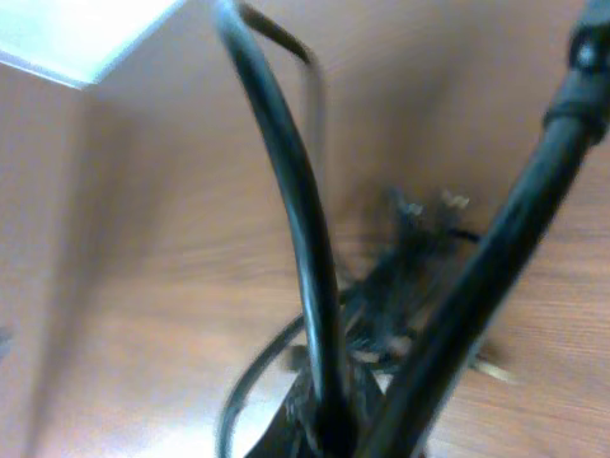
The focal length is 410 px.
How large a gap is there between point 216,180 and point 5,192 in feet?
2.125

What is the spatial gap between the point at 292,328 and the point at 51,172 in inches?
30.72

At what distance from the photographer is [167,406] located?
433 millimetres

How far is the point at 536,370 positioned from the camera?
18.9 centimetres

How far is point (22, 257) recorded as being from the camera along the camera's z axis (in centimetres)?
84.6

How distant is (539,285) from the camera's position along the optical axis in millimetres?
192

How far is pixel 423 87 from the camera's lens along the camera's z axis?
0.256 m

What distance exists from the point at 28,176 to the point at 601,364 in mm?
996

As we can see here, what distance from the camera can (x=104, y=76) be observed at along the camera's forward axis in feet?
2.348

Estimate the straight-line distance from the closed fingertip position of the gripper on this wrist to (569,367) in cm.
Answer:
14.4

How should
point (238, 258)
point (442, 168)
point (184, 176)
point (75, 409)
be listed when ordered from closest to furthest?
point (442, 168) → point (238, 258) → point (184, 176) → point (75, 409)

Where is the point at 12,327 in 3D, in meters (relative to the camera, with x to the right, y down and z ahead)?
(-0.546, 0.185, 0.820)

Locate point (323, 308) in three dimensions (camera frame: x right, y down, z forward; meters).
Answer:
(0.004, 0.015, 0.076)

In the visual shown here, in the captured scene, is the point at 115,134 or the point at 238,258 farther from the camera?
the point at 115,134

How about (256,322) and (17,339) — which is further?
(17,339)

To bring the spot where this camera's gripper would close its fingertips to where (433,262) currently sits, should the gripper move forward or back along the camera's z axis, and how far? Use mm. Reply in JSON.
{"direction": "forward", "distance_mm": 130}

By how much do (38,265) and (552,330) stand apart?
919 millimetres

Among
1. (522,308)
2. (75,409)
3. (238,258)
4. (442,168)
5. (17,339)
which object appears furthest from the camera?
(17,339)

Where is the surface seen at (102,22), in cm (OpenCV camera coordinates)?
(-33.5, -34.4, 71.3)

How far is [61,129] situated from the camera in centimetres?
86.6

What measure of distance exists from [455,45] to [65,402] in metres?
0.707

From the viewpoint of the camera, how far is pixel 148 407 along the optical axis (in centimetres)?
46.1

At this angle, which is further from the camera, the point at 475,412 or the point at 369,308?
the point at 369,308

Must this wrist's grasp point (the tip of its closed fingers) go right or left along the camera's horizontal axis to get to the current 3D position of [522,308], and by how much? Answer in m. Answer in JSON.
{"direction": "right", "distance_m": 0.100}

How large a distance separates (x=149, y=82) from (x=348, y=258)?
437 mm

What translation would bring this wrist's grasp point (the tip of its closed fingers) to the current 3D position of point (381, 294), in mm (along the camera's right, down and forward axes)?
(36, 3, 138)

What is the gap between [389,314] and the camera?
0.224m
